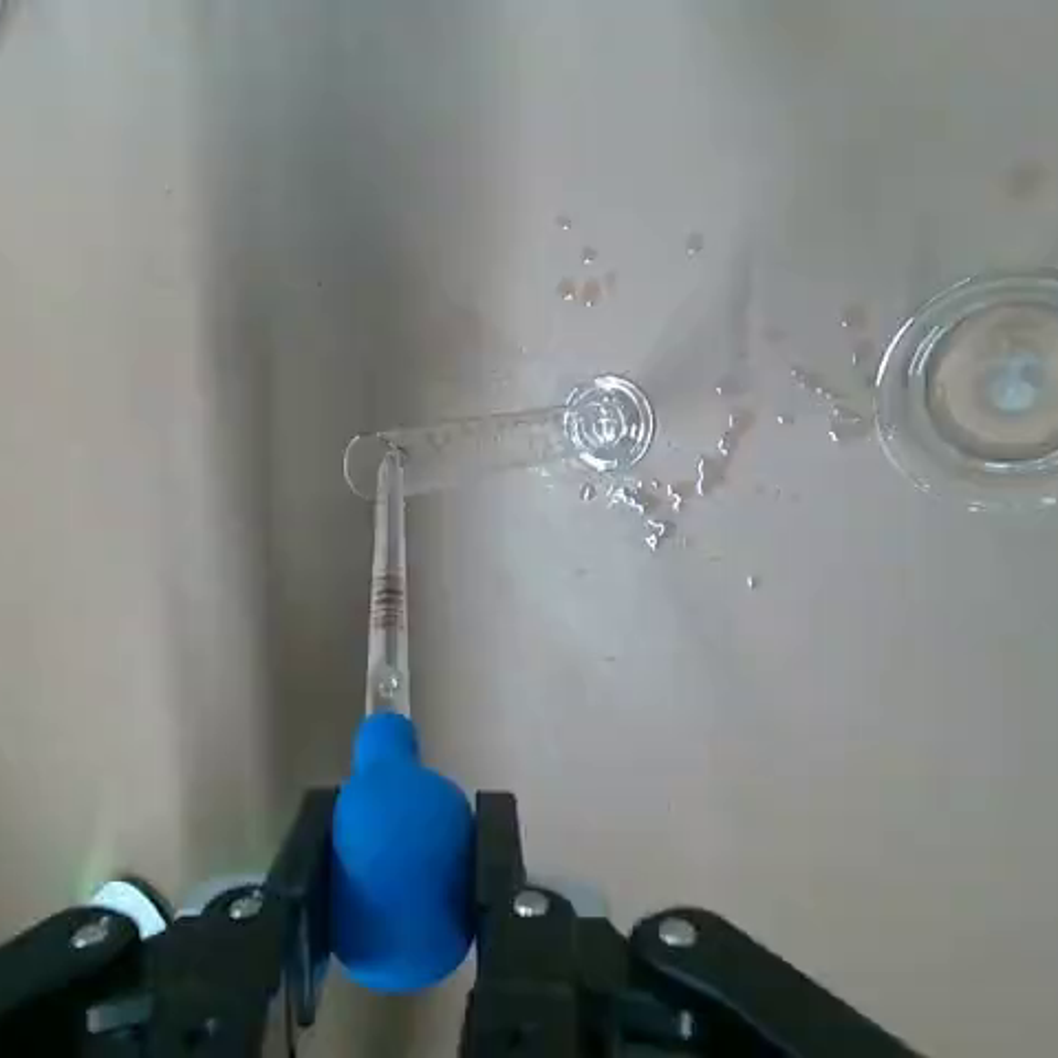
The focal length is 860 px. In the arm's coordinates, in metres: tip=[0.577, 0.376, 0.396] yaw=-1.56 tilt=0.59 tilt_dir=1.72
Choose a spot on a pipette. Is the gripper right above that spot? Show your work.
Pipette: pixel (393, 726)
Going straight down, the gripper lands at: (834, 515)
Error right in the picture: about -0.009 m
Error up in the picture: about 0.017 m (as if seen from straight overhead; perspective puts the point's pixel below the landing spot)
Picture right, in the arm's axes = (cos(yaw), sin(yaw)) = (cos(-1.56), sin(-1.56)) = (0.011, -1.000)
Picture up, in the arm's axes = (-sin(yaw), cos(yaw)) = (1.000, 0.011)
Move = error right * picture right + error up * picture up = -0.009 * (0.011, -1.000) + 0.017 * (1.000, 0.011) = (0.017, 0.009) m
New position = tip + move = (0.577, 0.376) + (0.017, 0.009) = (0.594, 0.385) m
Distance to move = sqrt(0.017^2 + 0.009^2) = 0.019 m
Lined up (within 0.02 m)? 0.019 < 0.02, so yes
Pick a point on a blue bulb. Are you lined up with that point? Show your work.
Blue bulb: pixel (397, 851)
Going straight down, the gripper lands at: (834, 515)
Error right in the picture: about 0.013 m (as if seen from straight overhead; perspective puts the point's pixel left of the landing spot)
Error up in the picture: about 0.012 m (as if seen from straight overhead; perspective puts the point's pixel below the landing spot)
Picture right, in the arm's axes = (cos(yaw), sin(yaw)) = (cos(-1.56), sin(-1.56)) = (0.011, -1.000)
Picture up, in the arm's axes = (-sin(yaw), cos(yaw)) = (1.000, 0.011)
Move = error right * picture right + error up * picture up = 0.013 * (0.011, -1.000) + 0.012 * (1.000, 0.011) = (0.012, -0.013) m
New position = tip + move = (0.577, 0.376) + (0.012, -0.013) = (0.589, 0.363) m
Distance to move = sqrt(0.012^2 + (-0.013)^2) = 0.018 m
Lined up (within 0.02 m)? 0.018 < 0.02, so yes
